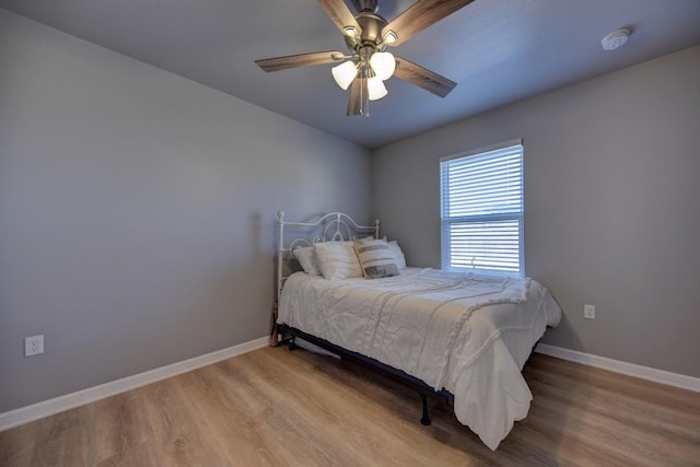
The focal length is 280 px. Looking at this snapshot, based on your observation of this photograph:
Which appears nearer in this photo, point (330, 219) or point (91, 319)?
point (91, 319)

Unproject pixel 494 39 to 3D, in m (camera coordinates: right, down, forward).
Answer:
(0.99, -1.32, 1.88)

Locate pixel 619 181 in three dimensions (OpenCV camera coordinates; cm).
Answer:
(219, -43, 225)

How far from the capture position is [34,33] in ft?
5.68

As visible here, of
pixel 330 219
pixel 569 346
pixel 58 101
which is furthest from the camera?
pixel 330 219

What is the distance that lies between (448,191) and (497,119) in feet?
2.90

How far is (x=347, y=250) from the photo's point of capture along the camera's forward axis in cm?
290

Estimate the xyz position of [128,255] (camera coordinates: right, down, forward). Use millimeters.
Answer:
(-1645, 162, 2059)

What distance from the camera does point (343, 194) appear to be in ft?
12.3

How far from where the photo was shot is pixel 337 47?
195 centimetres

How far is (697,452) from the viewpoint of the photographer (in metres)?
1.39

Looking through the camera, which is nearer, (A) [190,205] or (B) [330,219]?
(A) [190,205]

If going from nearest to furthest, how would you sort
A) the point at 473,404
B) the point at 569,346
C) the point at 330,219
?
the point at 473,404 → the point at 569,346 → the point at 330,219

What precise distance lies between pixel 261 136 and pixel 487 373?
9.09 feet

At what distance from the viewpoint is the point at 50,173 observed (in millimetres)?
1778

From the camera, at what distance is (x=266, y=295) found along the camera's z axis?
2893 millimetres

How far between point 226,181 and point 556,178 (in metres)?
3.06

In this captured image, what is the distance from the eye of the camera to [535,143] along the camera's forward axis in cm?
266

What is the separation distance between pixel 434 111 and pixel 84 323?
345 centimetres

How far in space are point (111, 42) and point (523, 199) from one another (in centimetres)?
361

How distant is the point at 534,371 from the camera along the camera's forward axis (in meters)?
2.27

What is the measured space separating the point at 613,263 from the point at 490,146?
1498 millimetres
